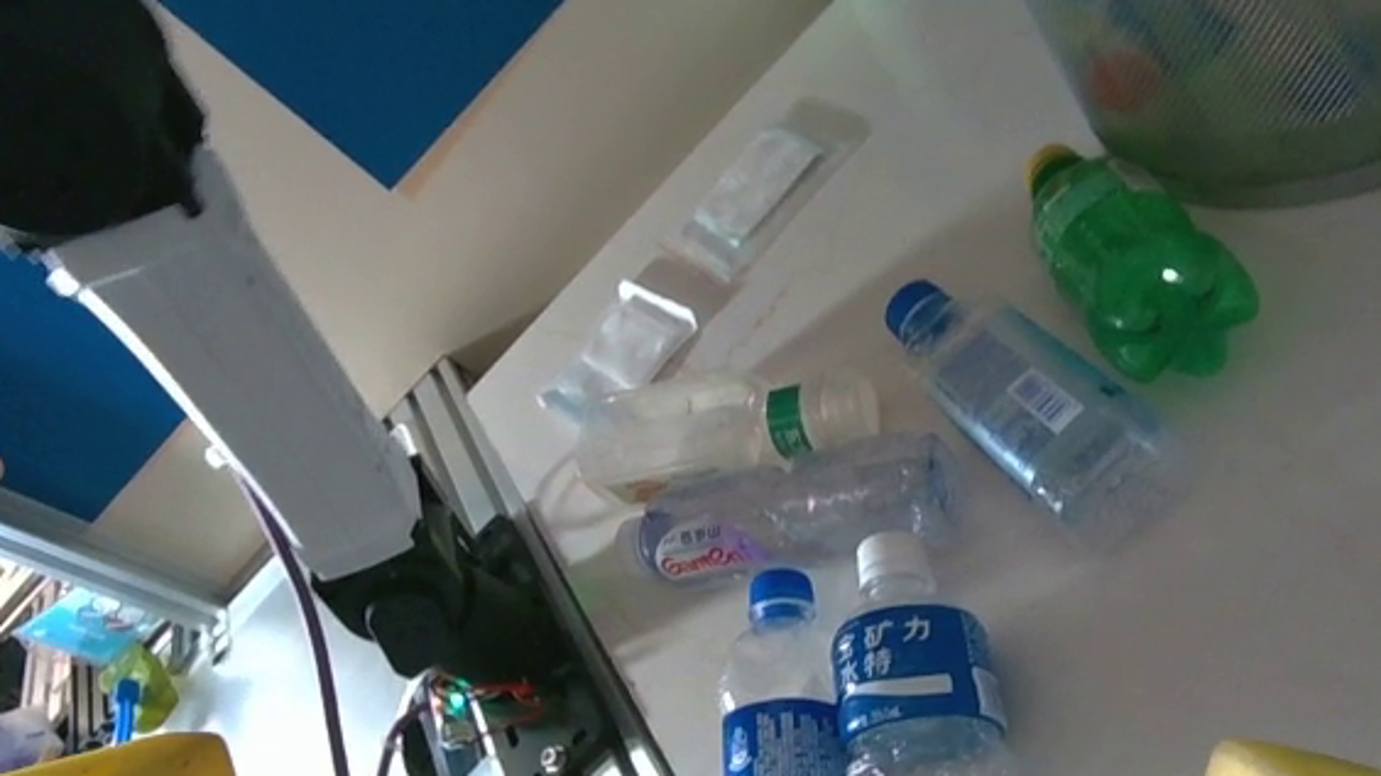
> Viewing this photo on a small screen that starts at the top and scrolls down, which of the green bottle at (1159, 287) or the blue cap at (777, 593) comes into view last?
the blue cap
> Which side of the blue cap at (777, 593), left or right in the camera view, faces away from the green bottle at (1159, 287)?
left
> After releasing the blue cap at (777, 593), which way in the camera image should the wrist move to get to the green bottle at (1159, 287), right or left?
right
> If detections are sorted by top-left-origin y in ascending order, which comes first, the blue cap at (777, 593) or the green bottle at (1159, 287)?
the green bottle
